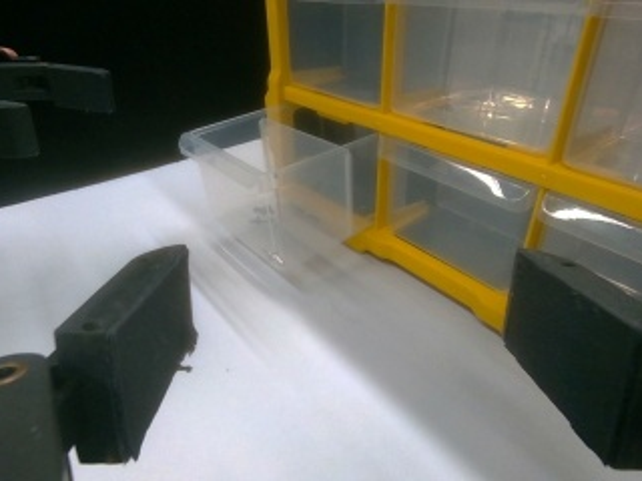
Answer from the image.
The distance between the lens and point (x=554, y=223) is 23.3 cm.
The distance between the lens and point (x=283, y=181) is 27.9 cm.
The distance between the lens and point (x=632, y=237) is 20.4 cm.
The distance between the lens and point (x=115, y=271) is 36.3 cm.
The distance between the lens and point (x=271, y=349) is 28.5 cm.
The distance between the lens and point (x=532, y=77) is 23.0 cm.
